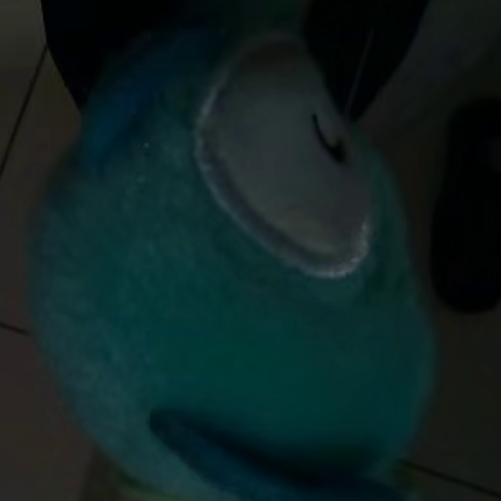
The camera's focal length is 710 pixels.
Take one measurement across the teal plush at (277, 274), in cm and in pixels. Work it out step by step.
True size ≈ 4.2 cm
Edge pixels: (37, 334), (407, 242)
Size in the image = √((407 − 37)² + (334 − 242)²) = 381 px
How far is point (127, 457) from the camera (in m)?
0.078
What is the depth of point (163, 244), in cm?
6.4
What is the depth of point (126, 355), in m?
0.069
